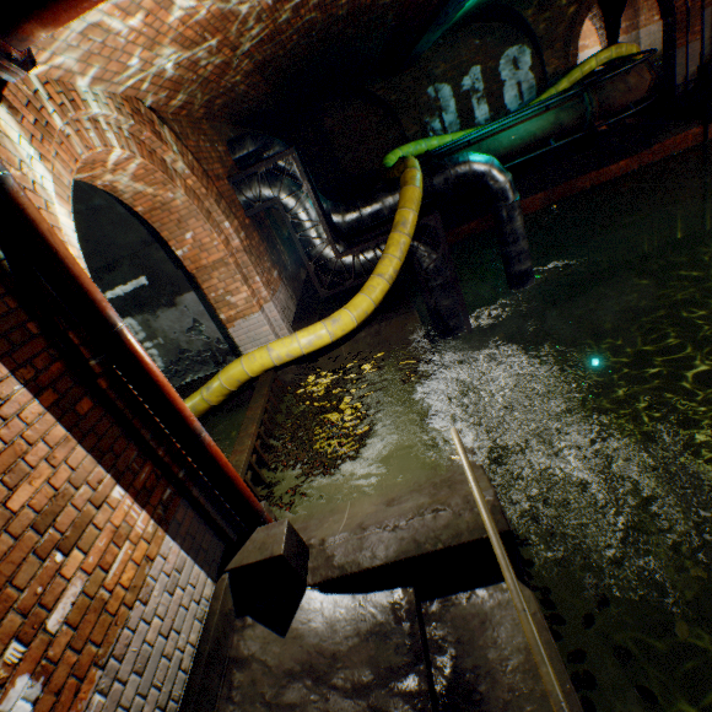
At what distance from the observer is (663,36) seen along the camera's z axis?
13956mm

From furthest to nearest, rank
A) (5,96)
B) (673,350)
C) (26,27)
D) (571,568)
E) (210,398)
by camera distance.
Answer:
(673,350), (571,568), (210,398), (5,96), (26,27)

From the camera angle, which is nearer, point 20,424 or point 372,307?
point 20,424

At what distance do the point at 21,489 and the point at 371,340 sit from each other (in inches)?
217

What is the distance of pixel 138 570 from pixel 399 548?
192 centimetres

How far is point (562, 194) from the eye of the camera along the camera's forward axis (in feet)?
44.6

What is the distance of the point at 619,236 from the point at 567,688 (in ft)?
51.8

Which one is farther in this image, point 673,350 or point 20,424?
point 673,350

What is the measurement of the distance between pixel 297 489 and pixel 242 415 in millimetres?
2579

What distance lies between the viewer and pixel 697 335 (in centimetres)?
1147

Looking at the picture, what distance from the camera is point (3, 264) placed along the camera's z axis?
7.76ft

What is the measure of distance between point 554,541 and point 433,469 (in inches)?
210

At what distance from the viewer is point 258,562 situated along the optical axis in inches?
123

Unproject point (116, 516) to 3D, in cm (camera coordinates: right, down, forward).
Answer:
(-153, 102, 247)

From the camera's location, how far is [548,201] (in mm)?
13674

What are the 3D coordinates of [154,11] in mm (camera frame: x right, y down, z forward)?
(-1728, -2944, 3393)

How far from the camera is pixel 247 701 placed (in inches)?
101

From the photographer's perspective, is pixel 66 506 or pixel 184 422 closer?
pixel 66 506

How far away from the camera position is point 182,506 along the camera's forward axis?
3068 mm

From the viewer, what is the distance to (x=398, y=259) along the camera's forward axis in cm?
706

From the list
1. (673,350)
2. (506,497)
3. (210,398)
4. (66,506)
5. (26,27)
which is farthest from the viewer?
(673,350)

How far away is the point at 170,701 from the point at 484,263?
1467 centimetres

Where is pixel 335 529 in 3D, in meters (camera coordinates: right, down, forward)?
(-0.19, 1.66, 3.73)
